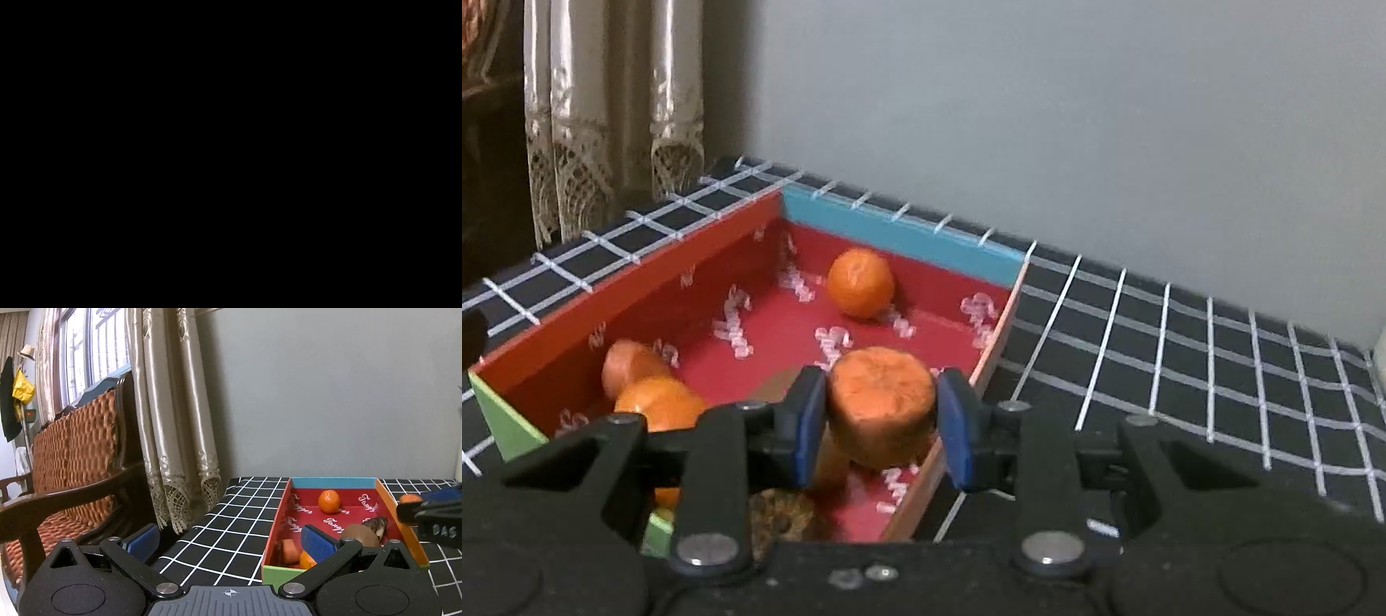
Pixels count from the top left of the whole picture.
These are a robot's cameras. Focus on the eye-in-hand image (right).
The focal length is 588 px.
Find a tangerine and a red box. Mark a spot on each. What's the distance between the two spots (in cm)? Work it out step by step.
Tangerine: at (861, 281), depth ≈ 33.7 cm
Red box: at (706, 260), depth ≈ 32.0 cm
Offset across the image ≈ 8.8 cm
Depth offset = 33.7 - 32.0 = 1.7 cm
Total distance = √(offset across the image² + depth offset²) = √(8.8² + 1.7²) = 9.0 cm
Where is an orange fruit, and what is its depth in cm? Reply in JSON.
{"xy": [881, 402], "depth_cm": 12.1}
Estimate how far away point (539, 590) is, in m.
0.04
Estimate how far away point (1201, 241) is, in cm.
44.5
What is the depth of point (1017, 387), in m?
0.32
